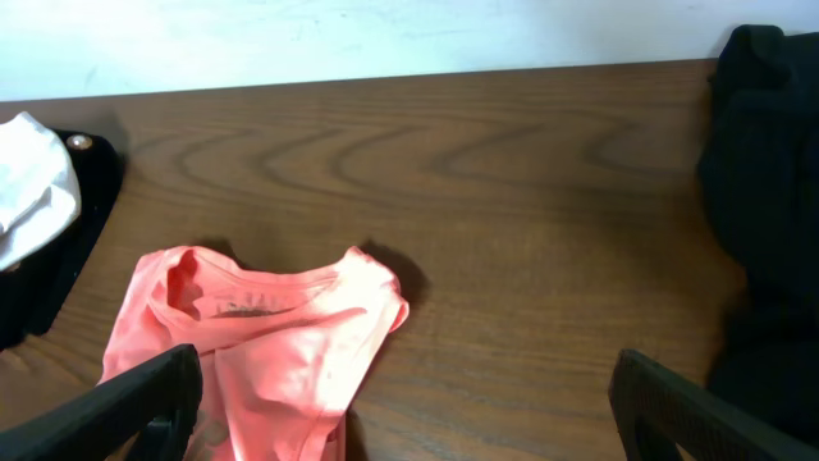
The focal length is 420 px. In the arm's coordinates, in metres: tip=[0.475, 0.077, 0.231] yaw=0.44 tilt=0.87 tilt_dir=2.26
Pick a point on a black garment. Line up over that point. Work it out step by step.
Black garment: at (768, 192)
Going straight down, the gripper lands at: (496, 399)
Offset right in the picture ≈ 0.192 m
Offset up in the picture ≈ 0.125 m
Picture right, in the arm's axes = (cos(yaw), sin(yaw)) = (cos(0.44), sin(0.44)) = (0.905, 0.426)
Picture up, in the arm's axes = (-sin(yaw), cos(yaw)) = (-0.426, 0.905)
Move = offset right · picture right + offset up · picture up = 0.192 · (0.905, 0.426) + 0.125 · (-0.426, 0.905) = (0.121, 0.195) m
New position = tip + move = (0.475, 0.077) + (0.121, 0.195) = (0.596, 0.272) m
Length of the move = √(0.121² + 0.195²) = 0.229 m
Lined up already (within 0.02 m)? 0.229 ≥ 0.02, so no
